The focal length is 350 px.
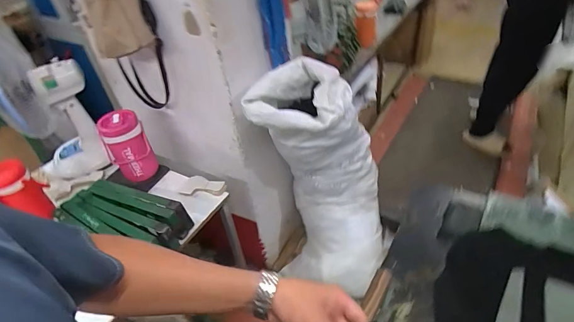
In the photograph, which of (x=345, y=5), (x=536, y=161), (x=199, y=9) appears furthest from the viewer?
(x=345, y=5)

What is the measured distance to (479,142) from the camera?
2206mm

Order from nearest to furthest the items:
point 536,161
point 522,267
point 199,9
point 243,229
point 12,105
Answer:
point 522,267 → point 199,9 → point 12,105 → point 243,229 → point 536,161

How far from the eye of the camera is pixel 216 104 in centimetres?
126.2

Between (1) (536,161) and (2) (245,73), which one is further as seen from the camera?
(1) (536,161)

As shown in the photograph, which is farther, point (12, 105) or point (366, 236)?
point (366, 236)

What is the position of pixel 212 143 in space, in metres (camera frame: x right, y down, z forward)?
(-0.296, -0.071, 1.401)

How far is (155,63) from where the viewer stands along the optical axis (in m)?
1.209

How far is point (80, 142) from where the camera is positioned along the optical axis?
4.868 feet

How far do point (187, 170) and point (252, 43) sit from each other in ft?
2.077

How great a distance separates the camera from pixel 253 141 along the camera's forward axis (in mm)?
1312

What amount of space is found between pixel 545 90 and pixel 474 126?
1.847ft

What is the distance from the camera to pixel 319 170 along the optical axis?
4.952 ft

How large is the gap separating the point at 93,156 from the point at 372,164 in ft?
3.871

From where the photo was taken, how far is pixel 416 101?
2706mm

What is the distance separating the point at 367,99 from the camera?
2326 mm

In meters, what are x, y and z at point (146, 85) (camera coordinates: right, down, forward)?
(-0.522, -0.279, 1.312)

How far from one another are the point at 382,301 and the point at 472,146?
1.915 metres

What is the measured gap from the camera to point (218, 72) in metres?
1.171

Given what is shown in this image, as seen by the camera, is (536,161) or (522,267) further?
(536,161)

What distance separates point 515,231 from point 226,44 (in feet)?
3.119

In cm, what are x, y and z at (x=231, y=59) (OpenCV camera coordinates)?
(-19.1, -34.9, 121.4)

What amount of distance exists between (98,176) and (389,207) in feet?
4.345
